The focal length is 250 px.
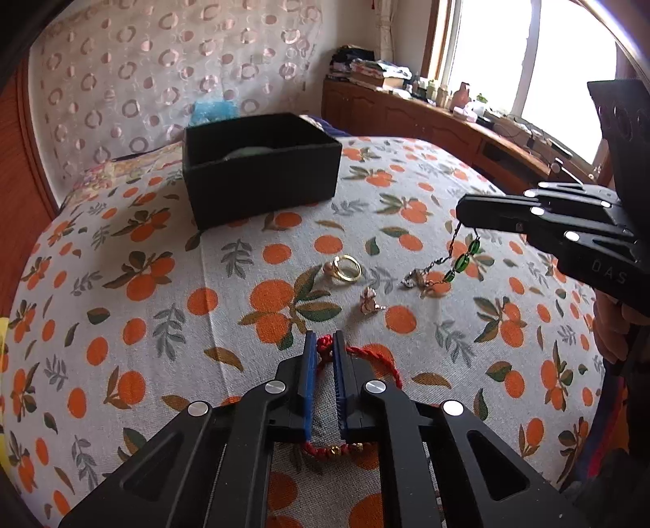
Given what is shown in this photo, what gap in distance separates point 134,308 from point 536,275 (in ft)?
1.189

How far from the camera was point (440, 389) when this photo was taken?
12.1 centimetres

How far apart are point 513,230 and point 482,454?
0.351 feet

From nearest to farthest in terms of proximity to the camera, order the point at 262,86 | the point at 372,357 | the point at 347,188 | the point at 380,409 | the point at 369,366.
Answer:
the point at 380,409 < the point at 369,366 < the point at 372,357 < the point at 347,188 < the point at 262,86

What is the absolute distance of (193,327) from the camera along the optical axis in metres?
0.131

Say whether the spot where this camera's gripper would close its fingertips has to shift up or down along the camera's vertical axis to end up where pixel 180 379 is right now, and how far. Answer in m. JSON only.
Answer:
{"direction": "down", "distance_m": 0.021}

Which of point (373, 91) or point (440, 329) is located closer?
point (440, 329)

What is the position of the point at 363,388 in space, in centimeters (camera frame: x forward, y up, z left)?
(7.7, -3.8, -1.3)

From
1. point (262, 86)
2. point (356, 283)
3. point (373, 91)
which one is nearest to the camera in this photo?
point (356, 283)

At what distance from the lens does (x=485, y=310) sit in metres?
0.161

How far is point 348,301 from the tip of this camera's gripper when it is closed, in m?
0.034

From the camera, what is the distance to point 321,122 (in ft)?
4.131

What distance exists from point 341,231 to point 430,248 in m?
0.077

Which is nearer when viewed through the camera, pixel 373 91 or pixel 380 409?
pixel 380 409

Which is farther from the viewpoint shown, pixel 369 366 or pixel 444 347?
pixel 444 347

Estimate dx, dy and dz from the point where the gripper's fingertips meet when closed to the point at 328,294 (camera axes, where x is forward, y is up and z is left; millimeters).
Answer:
(27, 24, -3)

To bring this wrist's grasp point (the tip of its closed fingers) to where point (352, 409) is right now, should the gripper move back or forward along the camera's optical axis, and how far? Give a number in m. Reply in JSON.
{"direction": "back", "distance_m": 0.058}

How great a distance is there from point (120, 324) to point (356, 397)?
0.153m

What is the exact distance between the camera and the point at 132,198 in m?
0.211

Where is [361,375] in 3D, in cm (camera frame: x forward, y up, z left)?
(8.8, -3.7, -1.4)

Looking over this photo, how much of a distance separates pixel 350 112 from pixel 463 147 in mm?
1006

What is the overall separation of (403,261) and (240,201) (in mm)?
134

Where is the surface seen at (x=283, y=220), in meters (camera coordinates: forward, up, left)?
(0.200, 0.046, 0.034)

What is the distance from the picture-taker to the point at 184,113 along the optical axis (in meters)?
1.380

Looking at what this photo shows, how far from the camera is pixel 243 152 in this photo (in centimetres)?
21.0

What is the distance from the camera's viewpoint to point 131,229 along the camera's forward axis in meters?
0.179

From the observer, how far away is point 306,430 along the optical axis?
0.219 ft
